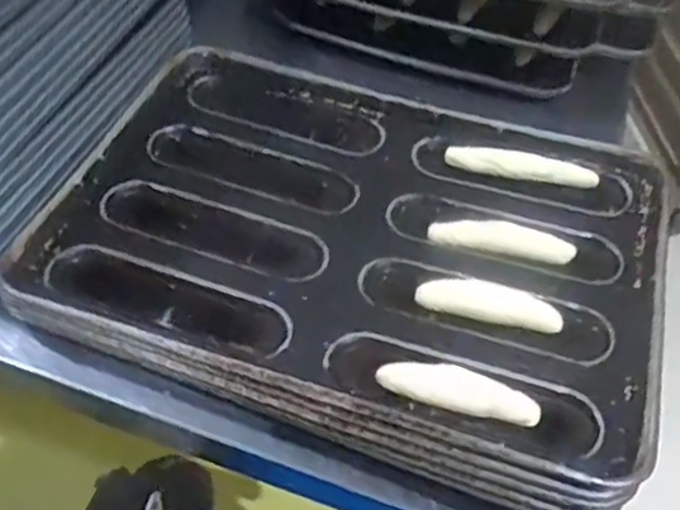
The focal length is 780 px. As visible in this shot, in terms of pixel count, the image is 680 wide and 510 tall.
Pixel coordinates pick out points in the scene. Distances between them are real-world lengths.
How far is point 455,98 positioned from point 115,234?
1.617 feet

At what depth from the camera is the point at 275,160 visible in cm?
79.7

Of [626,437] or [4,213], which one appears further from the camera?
[4,213]

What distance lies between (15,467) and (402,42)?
1159mm

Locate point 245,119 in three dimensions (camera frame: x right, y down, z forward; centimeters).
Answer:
(-10.3, -14.7, 84.0)

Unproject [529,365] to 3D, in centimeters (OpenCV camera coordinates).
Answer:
(15.2, 8.8, 62.4)

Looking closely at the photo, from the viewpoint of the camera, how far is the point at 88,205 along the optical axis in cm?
71.6

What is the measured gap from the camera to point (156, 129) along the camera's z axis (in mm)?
805

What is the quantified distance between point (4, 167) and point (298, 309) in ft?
0.946

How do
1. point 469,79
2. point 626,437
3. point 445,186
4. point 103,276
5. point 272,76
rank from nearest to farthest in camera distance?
point 626,437, point 103,276, point 445,186, point 272,76, point 469,79

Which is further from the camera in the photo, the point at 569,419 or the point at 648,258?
the point at 648,258

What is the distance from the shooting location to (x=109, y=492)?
151.5 cm

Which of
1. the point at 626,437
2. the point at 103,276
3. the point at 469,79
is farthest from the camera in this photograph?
the point at 469,79

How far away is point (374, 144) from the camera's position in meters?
0.817

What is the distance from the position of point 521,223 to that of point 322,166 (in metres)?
0.206

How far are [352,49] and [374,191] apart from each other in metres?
0.300

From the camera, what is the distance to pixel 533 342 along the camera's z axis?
0.643m

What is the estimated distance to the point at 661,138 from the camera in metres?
2.468

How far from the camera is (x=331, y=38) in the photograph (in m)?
1.001

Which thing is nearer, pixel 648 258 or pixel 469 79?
pixel 648 258

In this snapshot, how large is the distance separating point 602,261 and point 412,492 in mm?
277

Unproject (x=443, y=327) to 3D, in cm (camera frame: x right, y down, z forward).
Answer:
(8.7, 6.0, 65.2)

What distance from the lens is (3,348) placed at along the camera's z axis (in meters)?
0.666
